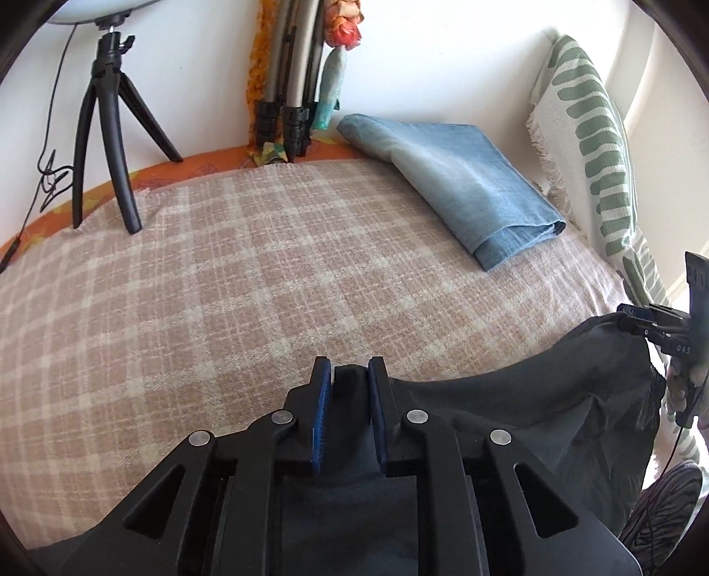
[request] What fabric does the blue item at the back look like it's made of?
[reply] Denim
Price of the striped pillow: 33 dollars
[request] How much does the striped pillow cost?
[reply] The striped pillow costs 33 dollars.
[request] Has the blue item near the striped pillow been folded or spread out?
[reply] Folded
[request] Which is closer: point (x=169, y=331), point (x=262, y=475)?
[reply] Point (x=262, y=475)
[request] Please tell me the depth of point (x=150, y=429) as seen from the camera.
[reply] 10.7 centimetres
[request] Check the photo: how much farther is point (x=461, y=318) than point (x=300, y=325)?
[reply] 3.0 centimetres
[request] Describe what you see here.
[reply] A black two-jawed gripper is at a dark cloth lying on a beige plaid cover, with another gripper holding the cloth at the right, and folded blue denim, a striped pillow and a small black tripod behind.
